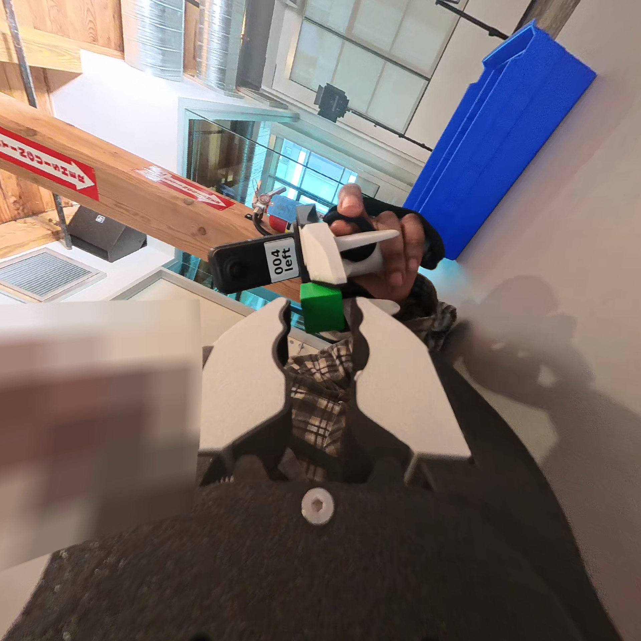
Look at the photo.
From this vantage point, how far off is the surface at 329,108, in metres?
Depth: 2.923 m.
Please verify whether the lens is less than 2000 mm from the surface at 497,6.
Nope
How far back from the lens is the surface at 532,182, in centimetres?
Roughly 35.4 cm.
